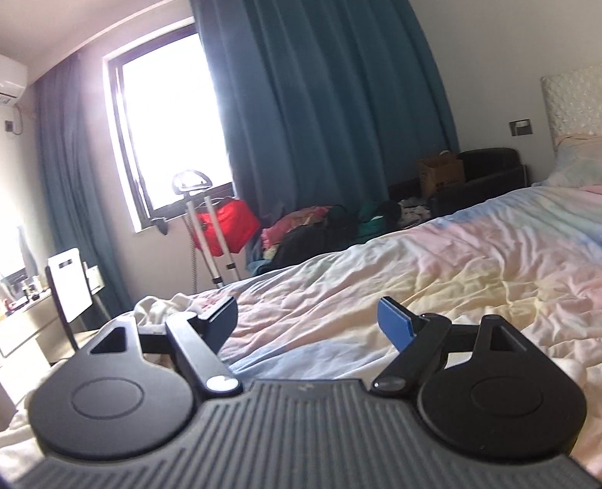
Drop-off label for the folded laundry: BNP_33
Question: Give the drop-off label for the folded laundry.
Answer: The drop-off label for the folded laundry is BNP_33.

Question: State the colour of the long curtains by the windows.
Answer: The long curtains are dark blue.

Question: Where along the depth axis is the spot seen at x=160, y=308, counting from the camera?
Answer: 58 centimeters

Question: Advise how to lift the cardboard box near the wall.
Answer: Support it from underneath

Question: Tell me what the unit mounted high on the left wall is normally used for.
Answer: Cooling or heating the room

